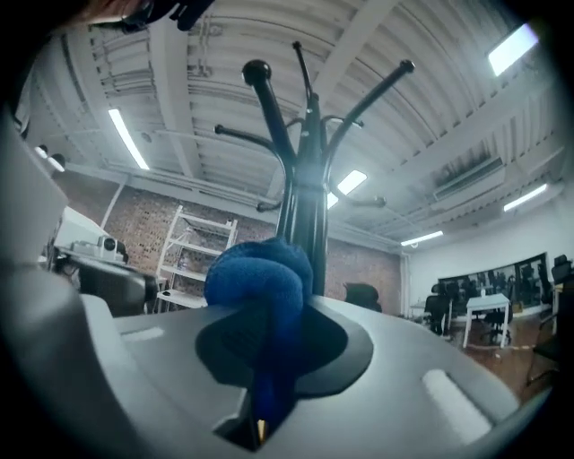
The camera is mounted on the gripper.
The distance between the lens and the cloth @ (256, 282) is 9 centimeters.
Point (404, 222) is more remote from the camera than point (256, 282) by 268 centimeters.
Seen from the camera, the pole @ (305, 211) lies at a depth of 15 centimeters.
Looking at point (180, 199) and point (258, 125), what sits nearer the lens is point (258, 125).
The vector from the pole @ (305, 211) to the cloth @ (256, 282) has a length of 9 centimeters.
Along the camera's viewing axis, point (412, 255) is 359 centimeters out.
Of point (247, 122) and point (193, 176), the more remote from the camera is point (193, 176).
